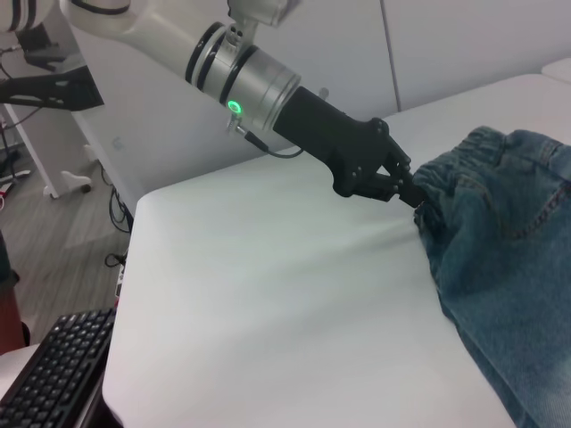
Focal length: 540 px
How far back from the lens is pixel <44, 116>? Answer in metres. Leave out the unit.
2.788
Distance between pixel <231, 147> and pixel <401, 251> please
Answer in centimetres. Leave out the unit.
36.5
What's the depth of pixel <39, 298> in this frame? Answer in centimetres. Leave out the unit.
205.3
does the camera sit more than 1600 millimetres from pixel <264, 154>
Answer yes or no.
No.
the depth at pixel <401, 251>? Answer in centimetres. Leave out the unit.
46.5
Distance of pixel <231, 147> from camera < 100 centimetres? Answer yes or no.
Yes.
